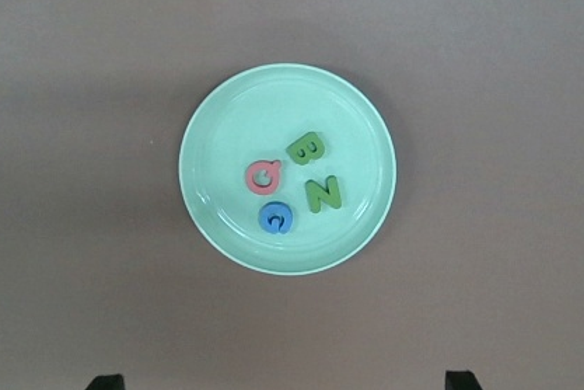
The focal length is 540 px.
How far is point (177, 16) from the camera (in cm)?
48.4
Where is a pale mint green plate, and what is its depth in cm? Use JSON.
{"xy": [248, 122], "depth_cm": 50.1}
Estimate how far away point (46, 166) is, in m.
0.520
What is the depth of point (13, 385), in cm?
58.1
